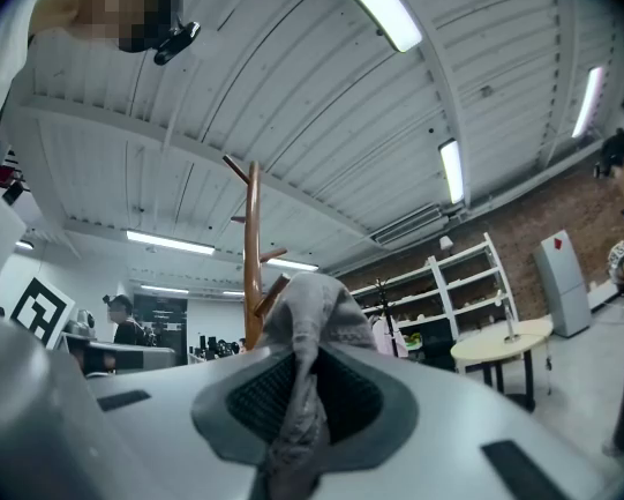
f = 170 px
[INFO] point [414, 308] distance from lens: 2.69m
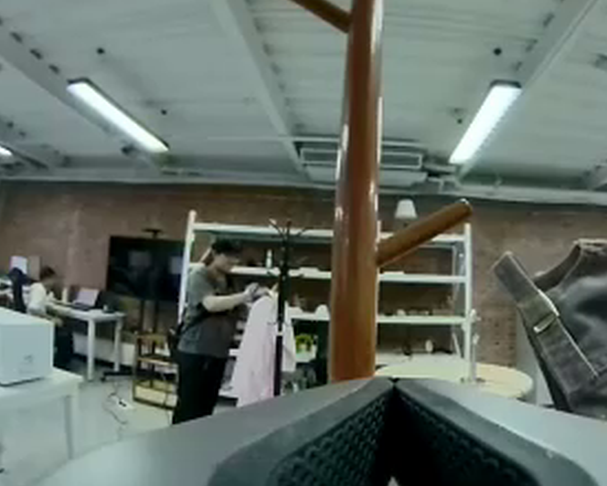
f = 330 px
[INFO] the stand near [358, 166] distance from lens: 0.23m
